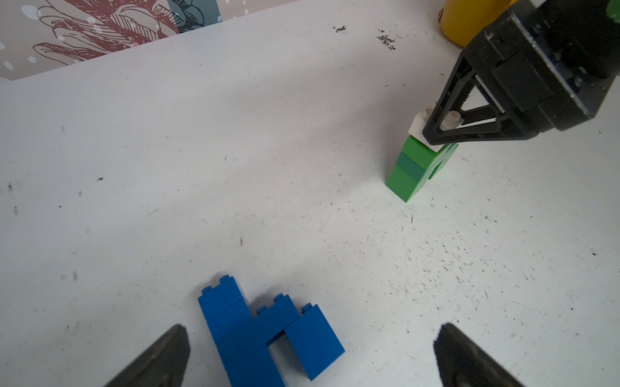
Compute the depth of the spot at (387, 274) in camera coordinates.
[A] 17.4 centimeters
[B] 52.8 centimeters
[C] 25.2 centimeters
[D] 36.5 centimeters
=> C
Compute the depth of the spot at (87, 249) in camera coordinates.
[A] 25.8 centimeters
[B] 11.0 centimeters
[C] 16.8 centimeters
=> A
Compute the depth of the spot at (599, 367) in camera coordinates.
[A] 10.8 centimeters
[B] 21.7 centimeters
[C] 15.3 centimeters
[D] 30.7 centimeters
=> B
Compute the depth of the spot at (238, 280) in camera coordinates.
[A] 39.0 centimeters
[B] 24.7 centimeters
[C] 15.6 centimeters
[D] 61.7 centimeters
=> B
